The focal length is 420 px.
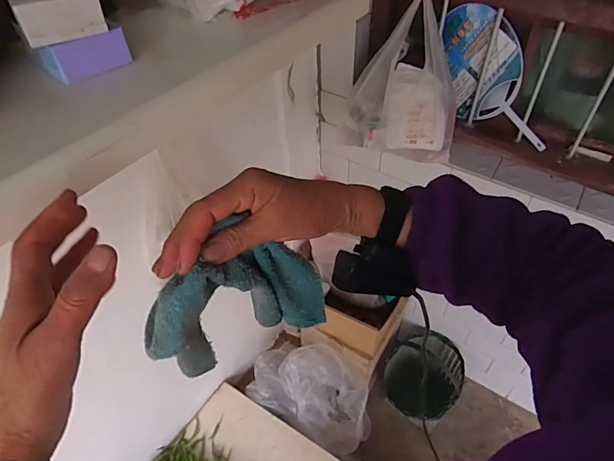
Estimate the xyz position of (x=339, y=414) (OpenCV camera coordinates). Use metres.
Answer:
(0.114, 0.609, 1.421)

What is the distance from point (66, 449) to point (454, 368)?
1.15m

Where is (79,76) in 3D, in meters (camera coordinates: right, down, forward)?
(-0.214, -0.146, 0.414)

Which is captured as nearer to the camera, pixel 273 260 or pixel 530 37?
pixel 273 260

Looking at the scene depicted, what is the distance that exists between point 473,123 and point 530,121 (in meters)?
0.14

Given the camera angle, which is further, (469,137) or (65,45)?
(469,137)

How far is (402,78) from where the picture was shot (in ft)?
2.94

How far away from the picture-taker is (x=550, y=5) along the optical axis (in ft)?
2.59

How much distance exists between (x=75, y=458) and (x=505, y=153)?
1.32m

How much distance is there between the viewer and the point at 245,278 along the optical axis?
32.9cm

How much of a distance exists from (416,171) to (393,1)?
0.41m

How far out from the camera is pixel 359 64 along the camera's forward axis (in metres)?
1.03

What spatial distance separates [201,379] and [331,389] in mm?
410

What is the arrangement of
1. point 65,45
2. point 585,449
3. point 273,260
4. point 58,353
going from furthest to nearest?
point 65,45 → point 273,260 → point 58,353 → point 585,449

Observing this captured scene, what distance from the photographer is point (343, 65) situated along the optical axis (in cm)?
104.5

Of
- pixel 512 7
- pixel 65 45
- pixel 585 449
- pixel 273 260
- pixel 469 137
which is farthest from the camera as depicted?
pixel 469 137

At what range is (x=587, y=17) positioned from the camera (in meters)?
0.74

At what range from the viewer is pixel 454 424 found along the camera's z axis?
4.995ft

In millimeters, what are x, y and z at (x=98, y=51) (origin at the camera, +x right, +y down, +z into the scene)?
(-195, -169, 411)

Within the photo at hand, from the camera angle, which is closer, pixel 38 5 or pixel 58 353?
pixel 58 353

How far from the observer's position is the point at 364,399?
134.3 centimetres

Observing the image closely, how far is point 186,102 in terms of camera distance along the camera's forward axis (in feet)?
1.40

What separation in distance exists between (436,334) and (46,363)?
143.6 centimetres
